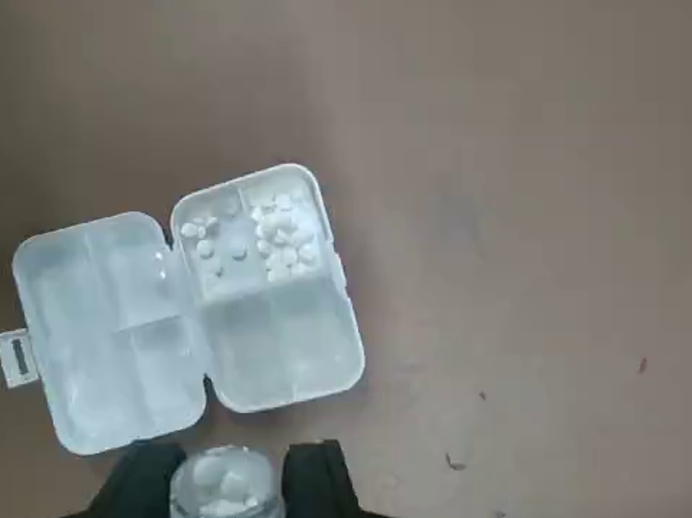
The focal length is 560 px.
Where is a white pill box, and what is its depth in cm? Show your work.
Location: (133, 315)
Endpoints: (2, 366), (342, 269)
Span in pixels = √((342 - 2)² + (366 - 269)²) = 354 px
True span ≈ 16.3 cm
Depth = focal length · true span / span in pixels = 560 · 16.3 / 354 = 25.8 cm
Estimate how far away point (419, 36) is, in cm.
26.9
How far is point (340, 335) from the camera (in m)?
0.258
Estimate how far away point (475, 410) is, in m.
0.277
